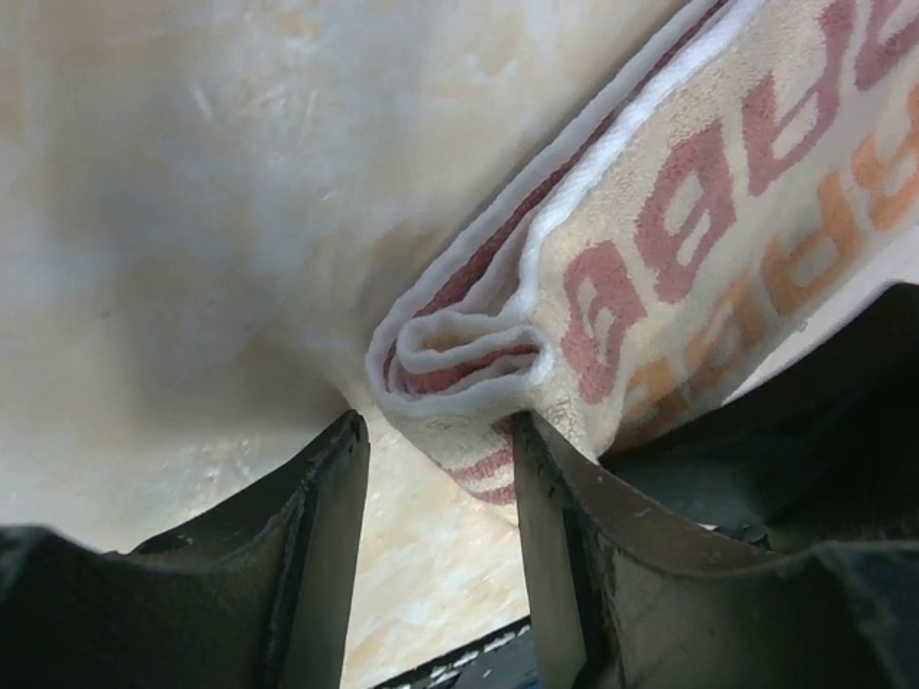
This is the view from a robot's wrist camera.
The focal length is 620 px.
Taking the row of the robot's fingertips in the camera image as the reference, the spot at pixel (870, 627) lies below it.
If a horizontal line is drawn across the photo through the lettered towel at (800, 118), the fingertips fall below it.
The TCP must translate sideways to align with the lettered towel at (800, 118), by 10.1 cm right.
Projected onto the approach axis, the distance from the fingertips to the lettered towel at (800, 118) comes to 7.6 cm.
